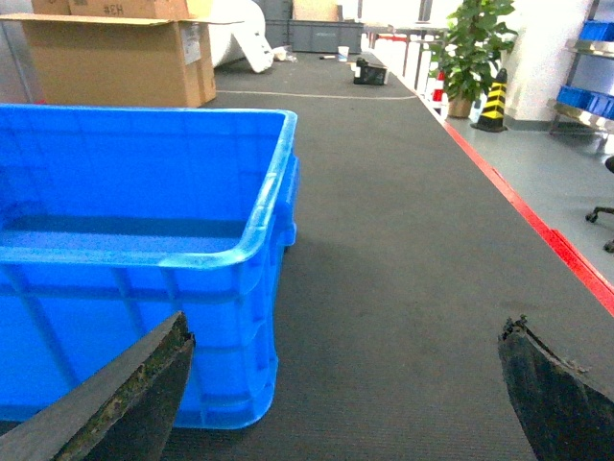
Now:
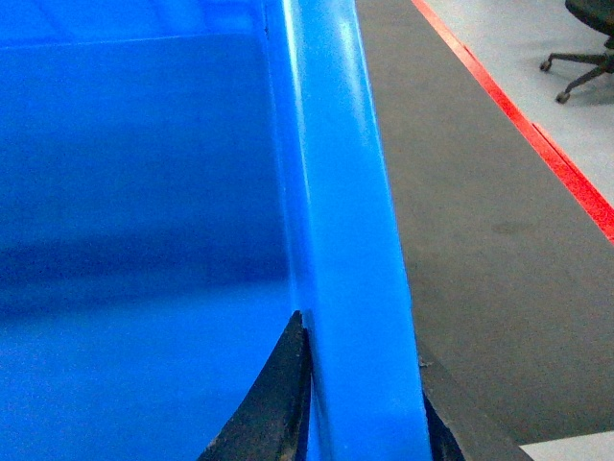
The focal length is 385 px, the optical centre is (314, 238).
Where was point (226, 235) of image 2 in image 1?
hidden
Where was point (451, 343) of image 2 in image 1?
[446, 390]
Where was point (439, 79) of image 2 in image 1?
[466, 189]
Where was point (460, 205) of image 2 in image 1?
[472, 281]
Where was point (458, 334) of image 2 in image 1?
[454, 384]
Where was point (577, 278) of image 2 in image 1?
[585, 356]
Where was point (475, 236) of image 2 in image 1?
[483, 307]
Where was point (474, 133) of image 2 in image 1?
[493, 230]
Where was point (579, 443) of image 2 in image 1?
out of view
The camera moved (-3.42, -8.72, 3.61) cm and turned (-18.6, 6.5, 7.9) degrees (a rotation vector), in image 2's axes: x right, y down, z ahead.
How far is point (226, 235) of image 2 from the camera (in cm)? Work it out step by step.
Same point in image 1: hidden, so can't triangulate
Depth ≈ 22.3 cm
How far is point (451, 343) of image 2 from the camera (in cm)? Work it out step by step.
Same point in image 1: (446, 390)
Lens distortion: small
Corrected for the turn = (446, 390) rotated by (18.6, -6.5, -7.9) degrees = (402, 241)
Shift in y = 241 − 343 = -102 px
Pixels from centre = 241 − 238 = 3 px
Depth = (focal length × move down − pixels from centre × move ahead) ÷ shift = (385 × (-8.72) − 3 × 3.61) ÷ (-102) = (-3357.2 − 10.83) ÷ (-102) = -3368.03 ÷ (-102) = 33.0 cm
